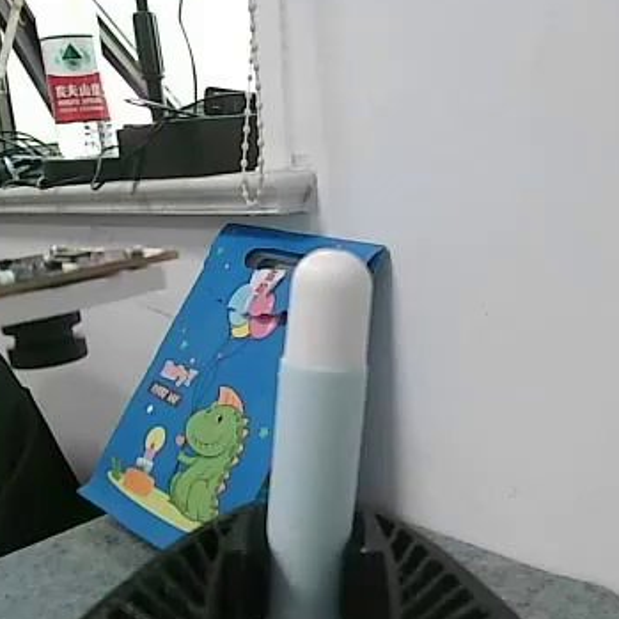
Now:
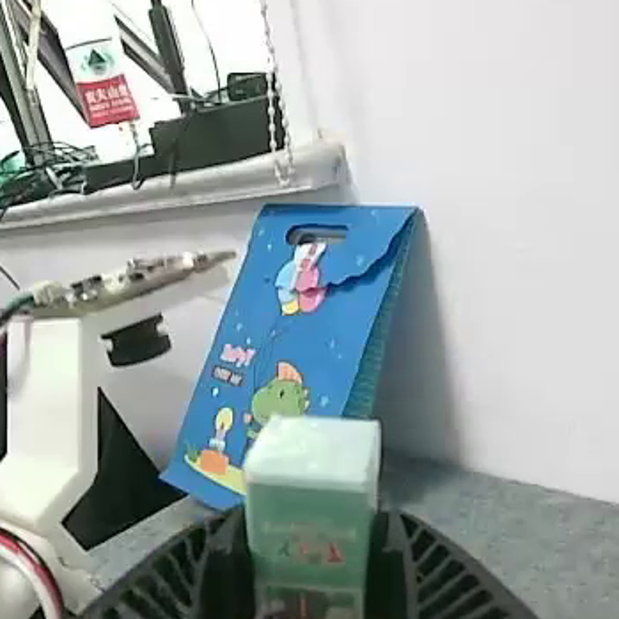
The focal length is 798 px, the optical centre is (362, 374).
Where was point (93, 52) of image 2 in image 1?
[69, 46]
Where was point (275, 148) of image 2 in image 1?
[246, 167]
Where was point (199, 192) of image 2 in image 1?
[160, 202]
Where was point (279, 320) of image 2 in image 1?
[227, 342]
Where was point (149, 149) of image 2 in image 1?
[114, 152]
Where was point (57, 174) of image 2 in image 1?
[15, 165]
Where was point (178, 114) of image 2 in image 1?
[149, 120]
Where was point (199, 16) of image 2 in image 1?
[184, 27]
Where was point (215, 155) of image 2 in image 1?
[182, 166]
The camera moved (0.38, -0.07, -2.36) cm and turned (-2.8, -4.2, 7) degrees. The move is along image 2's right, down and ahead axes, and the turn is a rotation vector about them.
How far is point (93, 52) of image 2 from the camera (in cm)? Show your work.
Same point in image 1: (69, 46)
Lens distortion: small
Corrected for the turn = (69, 46) rotated by (2.8, 4.2, -7) degrees = (89, 43)
Disparity in y = 43 - 52 = -9 px, too small to triangulate
Depth ≈ 98.7 cm
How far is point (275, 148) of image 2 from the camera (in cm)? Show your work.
Same point in image 1: (246, 167)
Lens distortion: small
Corrected for the turn = (246, 167) rotated by (2.8, 4.2, -7) degrees = (277, 139)
Disparity in y = 139 - 148 = -9 px, too small to triangulate
Depth ≈ 74.3 cm
